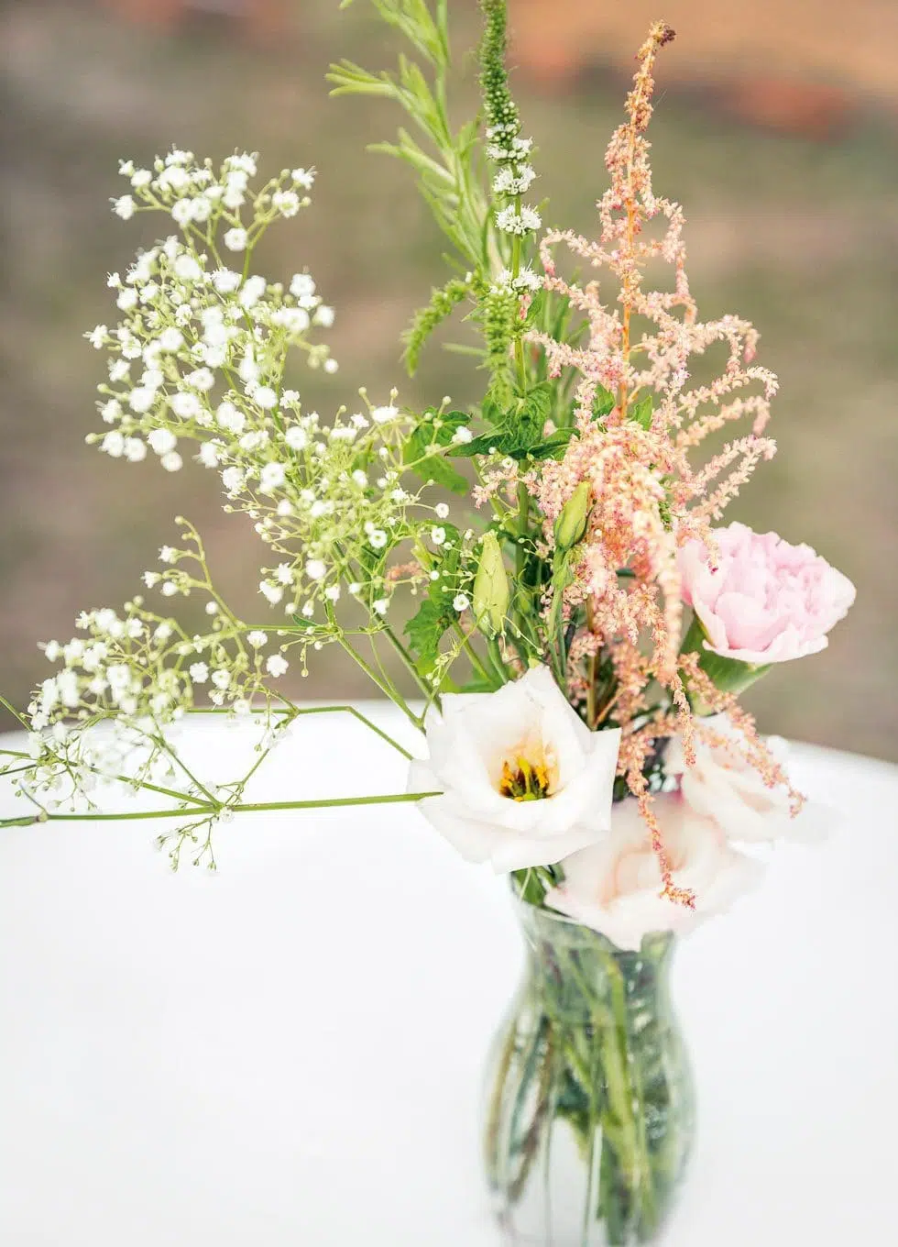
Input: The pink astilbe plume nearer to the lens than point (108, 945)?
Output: yes
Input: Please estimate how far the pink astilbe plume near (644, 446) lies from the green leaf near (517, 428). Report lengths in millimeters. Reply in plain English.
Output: Somewhere around 42 millimeters.
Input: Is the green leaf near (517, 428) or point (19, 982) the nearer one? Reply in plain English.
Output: The green leaf near (517, 428) is closer to the camera.
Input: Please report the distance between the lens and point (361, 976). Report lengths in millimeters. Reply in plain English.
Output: Maybe 855 millimeters.
